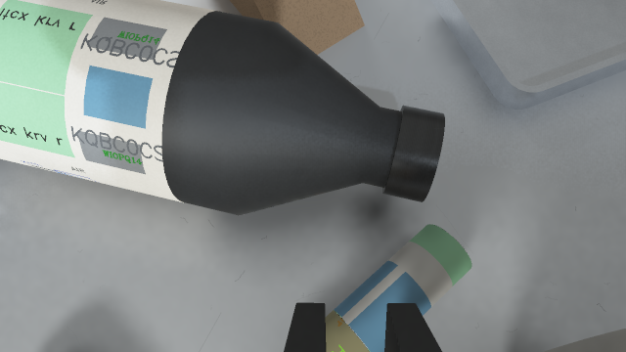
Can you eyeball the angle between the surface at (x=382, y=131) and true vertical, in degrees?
Around 86°.

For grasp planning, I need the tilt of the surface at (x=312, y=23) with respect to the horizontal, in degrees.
Around 44°.

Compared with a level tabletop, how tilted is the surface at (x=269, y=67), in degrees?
Around 28°.

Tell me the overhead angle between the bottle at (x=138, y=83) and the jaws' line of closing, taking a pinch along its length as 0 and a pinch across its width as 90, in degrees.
Around 14°.

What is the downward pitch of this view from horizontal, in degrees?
Around 68°.

